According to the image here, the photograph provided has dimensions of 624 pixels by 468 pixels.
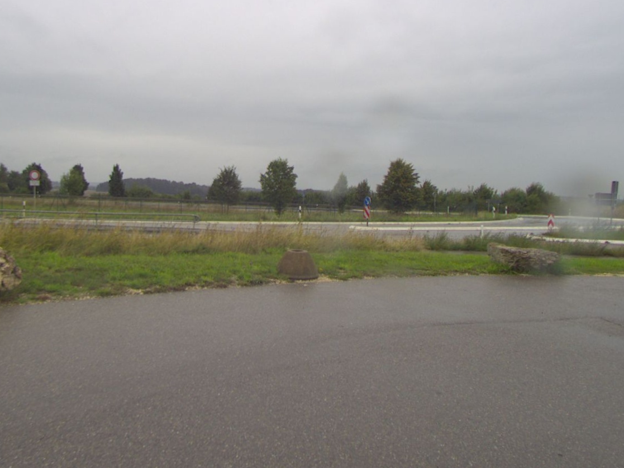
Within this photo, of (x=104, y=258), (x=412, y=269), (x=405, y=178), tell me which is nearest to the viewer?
(x=104, y=258)

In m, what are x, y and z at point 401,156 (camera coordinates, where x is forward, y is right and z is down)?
(57.10, 8.70, -7.48)

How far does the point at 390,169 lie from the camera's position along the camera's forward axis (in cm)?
5622

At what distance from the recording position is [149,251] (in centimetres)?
1008

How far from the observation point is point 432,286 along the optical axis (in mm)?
8967

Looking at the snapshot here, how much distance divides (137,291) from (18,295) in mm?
1515

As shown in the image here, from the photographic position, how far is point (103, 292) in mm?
6838

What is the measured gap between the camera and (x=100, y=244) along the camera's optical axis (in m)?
9.48

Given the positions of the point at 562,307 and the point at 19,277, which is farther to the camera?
the point at 562,307

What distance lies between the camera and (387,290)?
8361 millimetres

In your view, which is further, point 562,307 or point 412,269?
point 412,269

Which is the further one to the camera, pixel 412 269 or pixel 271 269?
pixel 412 269

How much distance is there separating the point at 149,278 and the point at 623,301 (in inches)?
257

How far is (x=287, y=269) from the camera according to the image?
9.17 m

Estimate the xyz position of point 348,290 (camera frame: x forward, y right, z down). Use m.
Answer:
(8.25, 0.50, 0.78)

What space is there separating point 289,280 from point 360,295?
1429 millimetres

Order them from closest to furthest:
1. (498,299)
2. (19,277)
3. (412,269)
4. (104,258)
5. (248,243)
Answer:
(19,277) → (498,299) → (104,258) → (412,269) → (248,243)

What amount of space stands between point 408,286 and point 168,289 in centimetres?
367

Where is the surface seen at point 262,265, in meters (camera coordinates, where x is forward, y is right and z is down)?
(9.78, -0.88, 0.54)

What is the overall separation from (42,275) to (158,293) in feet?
5.54

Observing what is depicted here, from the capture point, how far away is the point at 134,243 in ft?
33.8

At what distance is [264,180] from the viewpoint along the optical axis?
4478 cm

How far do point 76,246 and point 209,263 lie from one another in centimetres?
237
